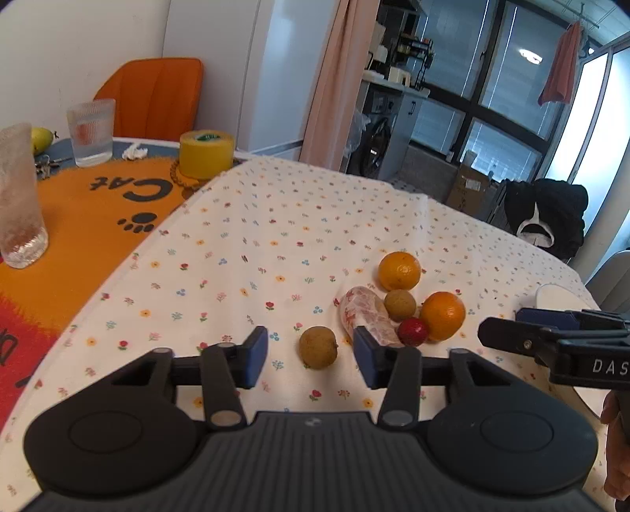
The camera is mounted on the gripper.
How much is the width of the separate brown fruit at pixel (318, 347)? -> 1.0 inches
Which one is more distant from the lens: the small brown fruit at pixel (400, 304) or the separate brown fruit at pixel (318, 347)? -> The small brown fruit
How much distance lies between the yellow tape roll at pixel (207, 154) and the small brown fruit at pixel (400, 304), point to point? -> 11.7 inches
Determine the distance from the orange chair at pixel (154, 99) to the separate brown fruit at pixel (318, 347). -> 39.2 inches
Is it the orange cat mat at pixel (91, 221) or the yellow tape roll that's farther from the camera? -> The yellow tape roll
